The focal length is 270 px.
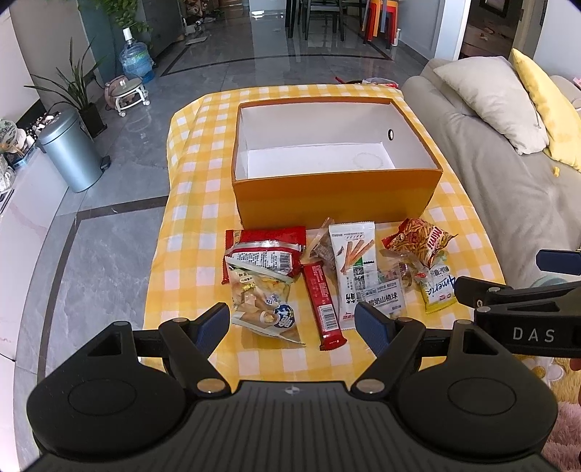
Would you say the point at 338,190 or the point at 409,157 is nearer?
the point at 338,190

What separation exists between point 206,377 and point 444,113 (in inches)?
37.27

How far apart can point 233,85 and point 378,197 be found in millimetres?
1683

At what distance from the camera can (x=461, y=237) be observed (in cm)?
40.7

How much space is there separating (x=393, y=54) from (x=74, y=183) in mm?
2816

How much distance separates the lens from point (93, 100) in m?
1.52

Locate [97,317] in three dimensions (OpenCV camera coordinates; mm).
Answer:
(-687, 261, 747)

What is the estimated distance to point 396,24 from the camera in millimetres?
1908

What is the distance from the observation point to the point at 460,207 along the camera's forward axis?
442 mm

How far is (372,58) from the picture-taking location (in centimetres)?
195.0

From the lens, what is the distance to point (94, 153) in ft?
3.50

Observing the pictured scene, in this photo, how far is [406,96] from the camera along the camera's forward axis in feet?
2.87

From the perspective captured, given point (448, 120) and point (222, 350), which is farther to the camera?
point (448, 120)

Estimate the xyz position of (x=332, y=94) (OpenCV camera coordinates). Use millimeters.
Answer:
(111, -412, 672)

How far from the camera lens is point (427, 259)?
33.2cm

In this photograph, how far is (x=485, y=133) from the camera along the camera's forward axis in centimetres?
60.8

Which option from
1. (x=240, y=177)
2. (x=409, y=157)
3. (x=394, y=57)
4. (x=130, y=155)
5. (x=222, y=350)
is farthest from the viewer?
(x=394, y=57)

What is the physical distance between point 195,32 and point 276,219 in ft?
13.33

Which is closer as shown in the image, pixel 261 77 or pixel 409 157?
pixel 409 157

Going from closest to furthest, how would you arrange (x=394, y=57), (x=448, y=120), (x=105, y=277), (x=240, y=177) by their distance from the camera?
(x=240, y=177)
(x=448, y=120)
(x=105, y=277)
(x=394, y=57)

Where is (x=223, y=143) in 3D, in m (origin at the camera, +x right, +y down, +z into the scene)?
(-0.150, -0.218, 0.554)

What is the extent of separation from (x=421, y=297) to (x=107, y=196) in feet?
4.28

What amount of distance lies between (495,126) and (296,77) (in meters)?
1.47
